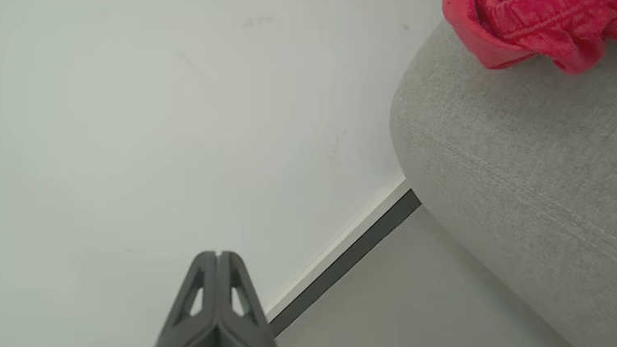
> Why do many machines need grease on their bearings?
Grease reduces friction and wear between the moving parts.
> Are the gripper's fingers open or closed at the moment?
The gripper's fingers look closed.
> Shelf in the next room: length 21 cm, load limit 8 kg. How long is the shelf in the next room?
21 cm.
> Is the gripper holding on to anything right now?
No, the gripper isn't holding anything.
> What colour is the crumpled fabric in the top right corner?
Bright pinkish red.
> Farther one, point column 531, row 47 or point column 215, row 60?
point column 215, row 60
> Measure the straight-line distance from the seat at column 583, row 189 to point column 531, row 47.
approx. 7.8 cm
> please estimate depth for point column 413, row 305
approx. 64.8 cm
